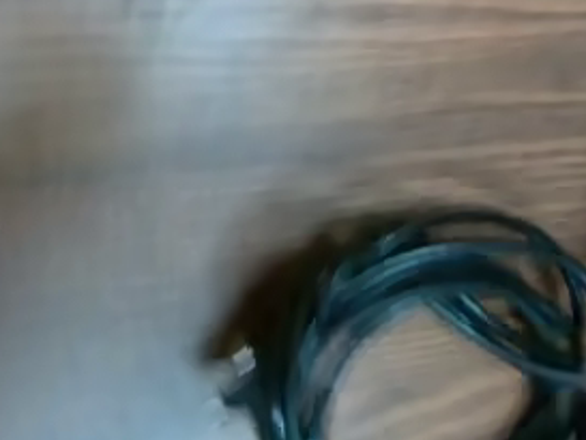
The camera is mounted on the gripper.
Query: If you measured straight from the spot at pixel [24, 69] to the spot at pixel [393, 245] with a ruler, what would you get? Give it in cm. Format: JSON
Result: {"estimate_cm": 11.9}
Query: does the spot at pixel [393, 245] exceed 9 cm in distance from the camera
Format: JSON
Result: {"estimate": true}
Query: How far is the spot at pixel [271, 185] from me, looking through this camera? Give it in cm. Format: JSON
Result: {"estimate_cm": 21.1}
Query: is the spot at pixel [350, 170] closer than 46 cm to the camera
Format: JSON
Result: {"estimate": true}
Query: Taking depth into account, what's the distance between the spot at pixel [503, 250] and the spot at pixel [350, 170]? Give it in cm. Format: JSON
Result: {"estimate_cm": 5.7}
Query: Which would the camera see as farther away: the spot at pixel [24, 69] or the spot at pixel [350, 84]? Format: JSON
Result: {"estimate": "spot at pixel [350, 84]"}
